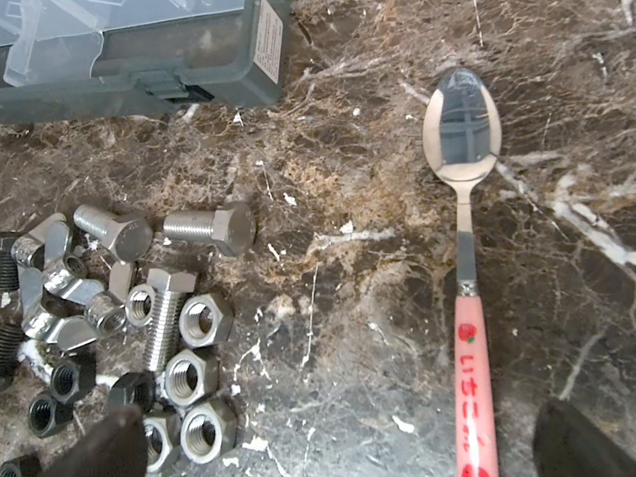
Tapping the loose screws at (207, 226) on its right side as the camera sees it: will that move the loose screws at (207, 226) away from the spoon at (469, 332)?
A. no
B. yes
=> B. yes
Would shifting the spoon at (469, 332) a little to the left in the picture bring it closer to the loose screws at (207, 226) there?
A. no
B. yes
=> B. yes
